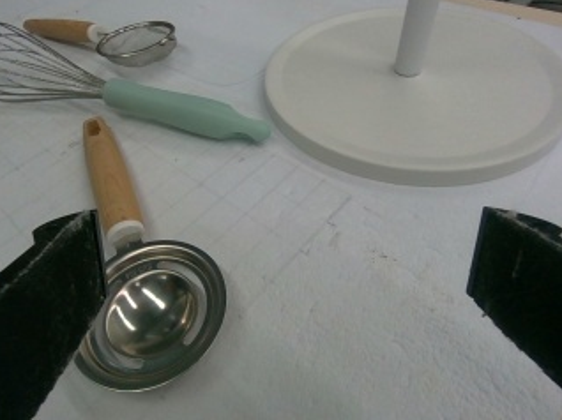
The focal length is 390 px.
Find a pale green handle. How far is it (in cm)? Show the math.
Position in the image: (191, 113)
Edges: (182, 128), (190, 96)
Apparent size = √((190 − 182)² + (128 − 96)²) = 33 px
True size ≈ 2.3 cm
Distance from the camera = focal length × true size / apparent size = 390 × 2.3 / 33 = 27.2 cm
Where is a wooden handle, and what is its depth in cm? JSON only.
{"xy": [59, 29], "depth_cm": 37.3}
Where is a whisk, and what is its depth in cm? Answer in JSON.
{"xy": [9, 67], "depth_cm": 37.0}
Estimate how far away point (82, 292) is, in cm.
7.8
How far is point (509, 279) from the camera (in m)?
0.08
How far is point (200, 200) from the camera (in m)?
0.23
